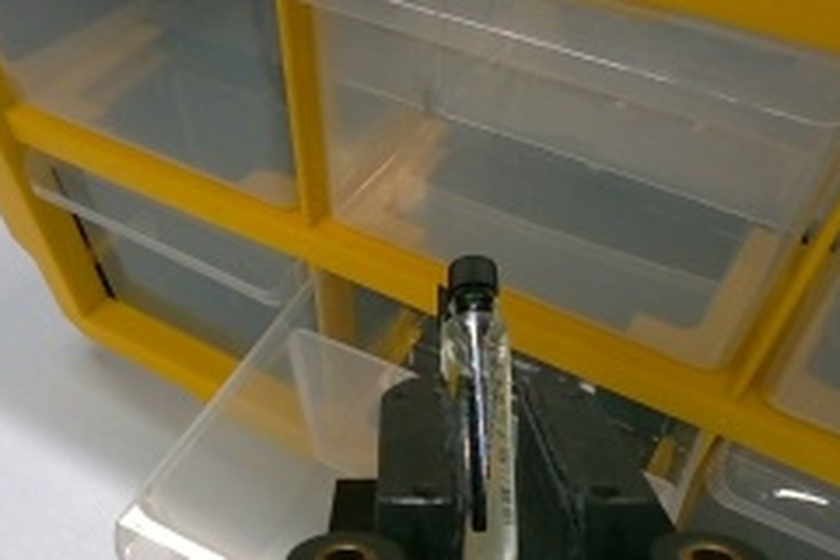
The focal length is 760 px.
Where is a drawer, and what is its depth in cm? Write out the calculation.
Position in the image: (589, 138)
Edge pixels: (323, 94), (810, 222)
Apparent size = √((810 - 323)² + (222 - 94)²) = 504 px
Physical size ≈ 11.1 cm
Distance = focal length · physical size / apparent size = 760 · 11.1 / 504 = 16.7 cm
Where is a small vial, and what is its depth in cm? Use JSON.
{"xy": [474, 334], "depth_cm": 9.6}
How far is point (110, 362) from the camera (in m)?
0.34
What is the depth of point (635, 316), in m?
0.18
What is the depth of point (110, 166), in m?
0.24
